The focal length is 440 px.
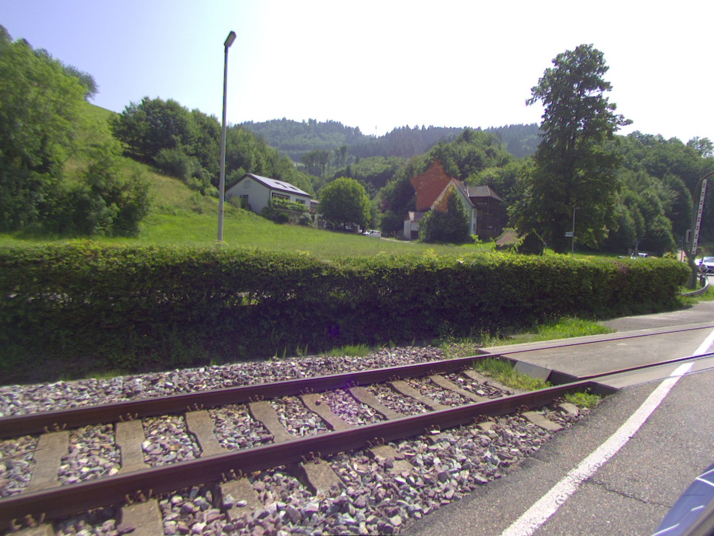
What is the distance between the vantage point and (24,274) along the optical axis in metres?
5.67

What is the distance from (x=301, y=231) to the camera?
254 feet

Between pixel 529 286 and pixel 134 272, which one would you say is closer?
pixel 134 272

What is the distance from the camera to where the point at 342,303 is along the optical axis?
793cm

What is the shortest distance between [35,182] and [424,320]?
136 feet

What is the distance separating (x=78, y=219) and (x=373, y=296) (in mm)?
42444

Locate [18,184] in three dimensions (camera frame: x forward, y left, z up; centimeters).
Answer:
(3722, 2852, 680)

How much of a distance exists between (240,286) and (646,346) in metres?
6.76

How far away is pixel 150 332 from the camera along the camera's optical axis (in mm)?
6689

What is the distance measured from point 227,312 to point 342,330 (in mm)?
2026

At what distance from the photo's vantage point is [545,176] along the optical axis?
54876 mm

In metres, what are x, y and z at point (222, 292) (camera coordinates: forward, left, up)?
(7.47, 2.28, -0.40)

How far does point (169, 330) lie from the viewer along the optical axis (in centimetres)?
681

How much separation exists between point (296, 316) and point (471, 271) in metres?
3.69

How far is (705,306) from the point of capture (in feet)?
46.7

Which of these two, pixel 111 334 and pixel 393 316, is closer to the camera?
pixel 111 334

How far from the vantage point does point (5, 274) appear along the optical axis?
5.62 m

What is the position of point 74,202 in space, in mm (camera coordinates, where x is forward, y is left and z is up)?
(41282, 26387, 5874)

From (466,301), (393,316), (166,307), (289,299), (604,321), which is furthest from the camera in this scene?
(604,321)

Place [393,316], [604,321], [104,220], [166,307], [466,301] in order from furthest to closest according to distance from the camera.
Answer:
[104,220] → [604,321] → [466,301] → [393,316] → [166,307]

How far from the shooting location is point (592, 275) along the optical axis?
1118 centimetres

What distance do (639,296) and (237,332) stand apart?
40.2 feet

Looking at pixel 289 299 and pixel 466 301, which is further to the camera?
pixel 466 301
